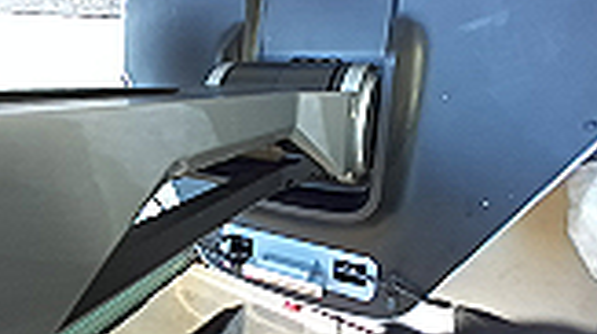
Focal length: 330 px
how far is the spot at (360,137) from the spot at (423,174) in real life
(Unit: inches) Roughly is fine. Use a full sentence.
The 3D distance between the spot at (423,174) and the spot at (360,137) comes to 4 in.
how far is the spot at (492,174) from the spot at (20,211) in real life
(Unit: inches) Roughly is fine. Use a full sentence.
The 3D distance between the spot at (20,211) and the spot at (492,174) comes to 14 in.
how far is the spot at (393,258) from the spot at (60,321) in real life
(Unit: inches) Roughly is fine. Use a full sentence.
The 3D distance between the spot at (60,321) and the spot at (393,258) comes to 13 in.
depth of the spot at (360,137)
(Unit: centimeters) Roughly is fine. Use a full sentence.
From the lens, the spot at (360,137) is about 30 cm away.
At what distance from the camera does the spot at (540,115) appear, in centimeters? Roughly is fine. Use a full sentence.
The spot at (540,115) lies at roughly 32 cm from the camera.
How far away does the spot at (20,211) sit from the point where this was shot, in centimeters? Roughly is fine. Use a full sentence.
From the lens, the spot at (20,211) is about 9 cm away.
